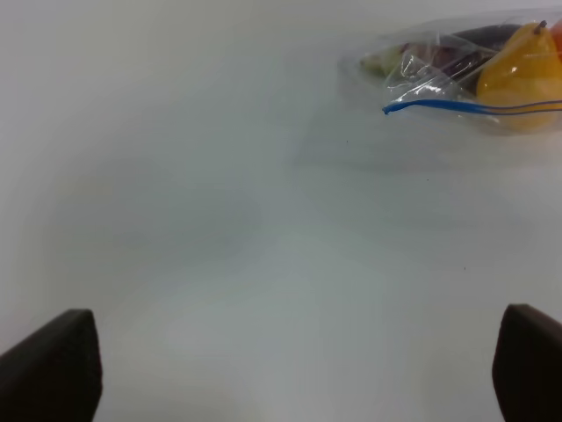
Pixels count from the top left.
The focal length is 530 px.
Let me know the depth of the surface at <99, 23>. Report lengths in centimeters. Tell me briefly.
The camera is separated from the surface at <99, 23> by 56 centimeters.

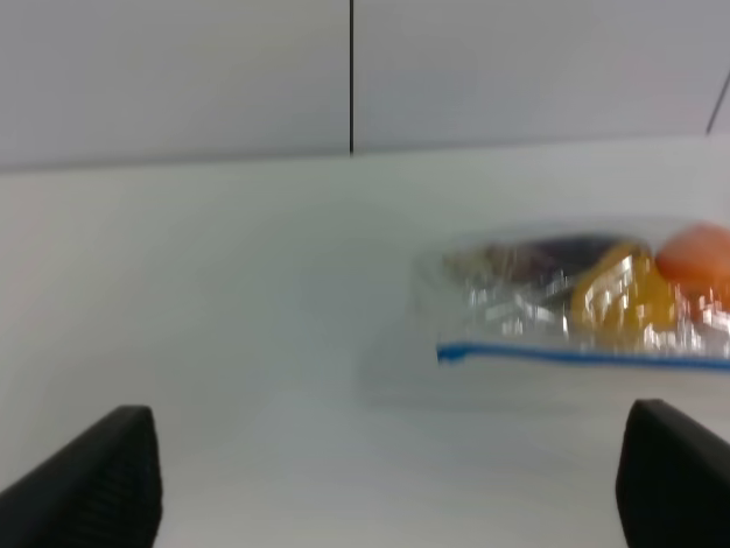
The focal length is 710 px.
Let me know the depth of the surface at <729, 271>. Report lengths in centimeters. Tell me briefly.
The camera is separated from the surface at <729, 271> by 53 centimeters.

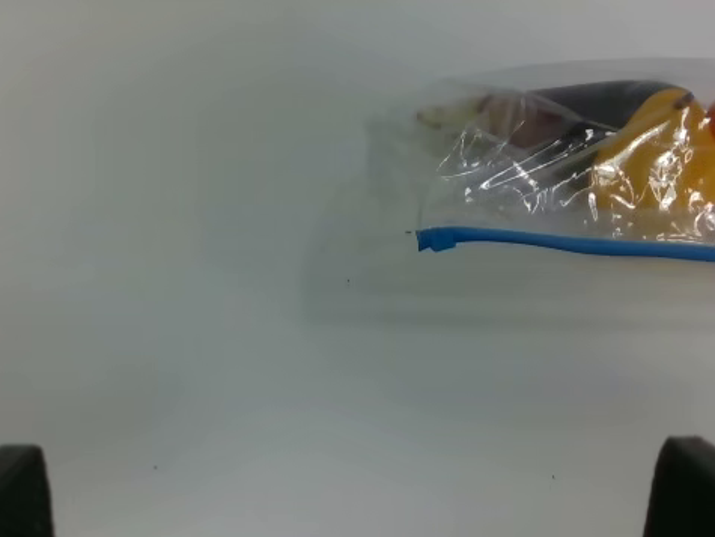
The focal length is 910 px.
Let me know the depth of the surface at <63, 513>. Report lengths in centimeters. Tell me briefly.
The camera is separated from the surface at <63, 513> by 38 centimeters.

